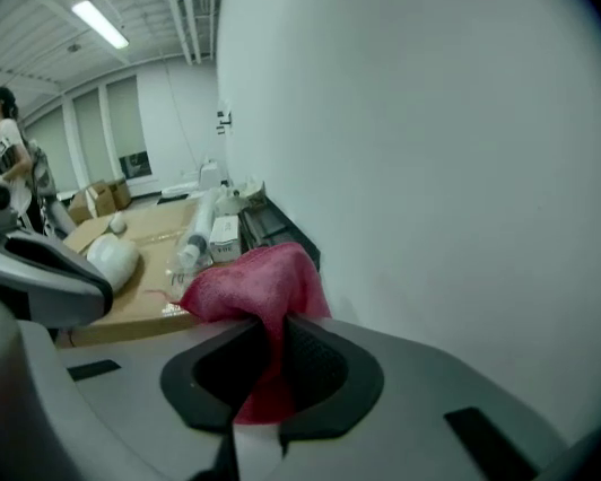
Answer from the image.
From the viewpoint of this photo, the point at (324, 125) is 0.186 m away.
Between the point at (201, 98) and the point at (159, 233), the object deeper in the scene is the point at (201, 98).
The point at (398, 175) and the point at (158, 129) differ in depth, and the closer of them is the point at (398, 175).
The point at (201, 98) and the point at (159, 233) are 3.285 m apart.
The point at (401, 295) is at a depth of 0.144 m.
